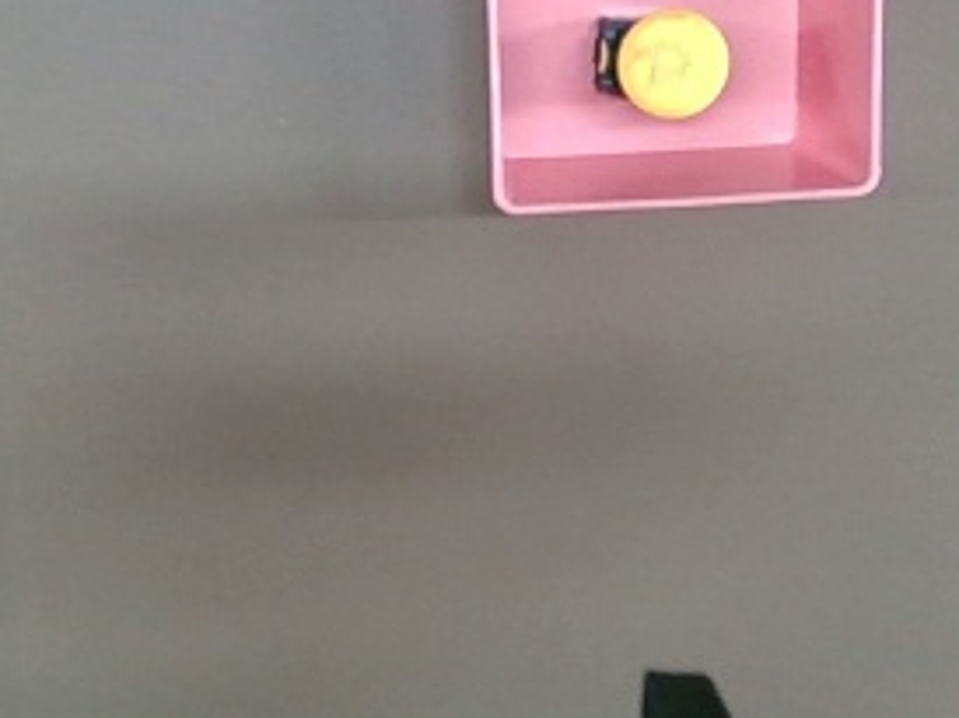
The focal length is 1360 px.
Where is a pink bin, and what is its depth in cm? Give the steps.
Position in the image: (852, 68)
Edge pixels: (488, 66), (880, 48)
Size in the image = √((880 − 488)² + (66 − 48)²) = 392 px
Physical size ≈ 15.2 cm
Depth = focal length × physical size ÷ size in the image = 1360 × 15.2 ÷ 392 = 52.7 cm
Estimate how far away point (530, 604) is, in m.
0.606
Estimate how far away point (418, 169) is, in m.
0.570
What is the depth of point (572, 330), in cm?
58.3
